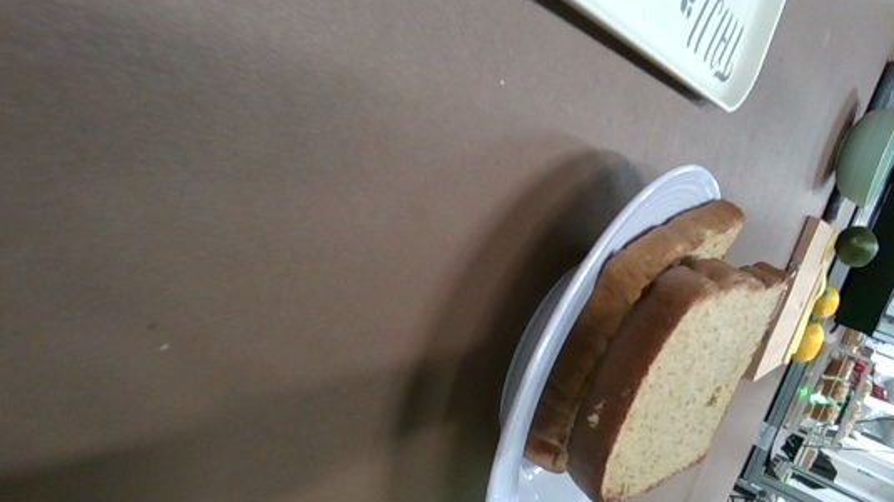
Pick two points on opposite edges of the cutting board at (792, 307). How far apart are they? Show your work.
Actual size: about 23.9 cm
Opposite edges: (767, 373), (825, 222)
Apparent size = sqrt((825 - 767)^2 + (373 - 222)^2) = 162 px
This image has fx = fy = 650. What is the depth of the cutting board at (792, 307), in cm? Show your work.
Depth = focal length * actual size / apparent size = 650 * 23.9 / 162 = 95.9 cm
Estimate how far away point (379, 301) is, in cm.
19.4
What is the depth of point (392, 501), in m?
0.243
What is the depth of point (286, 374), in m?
0.173
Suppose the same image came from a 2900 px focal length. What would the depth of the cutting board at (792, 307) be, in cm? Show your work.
Depth = focal length * actual size / apparent size = 2900 * 23.9 / 162 = 427.8 cm
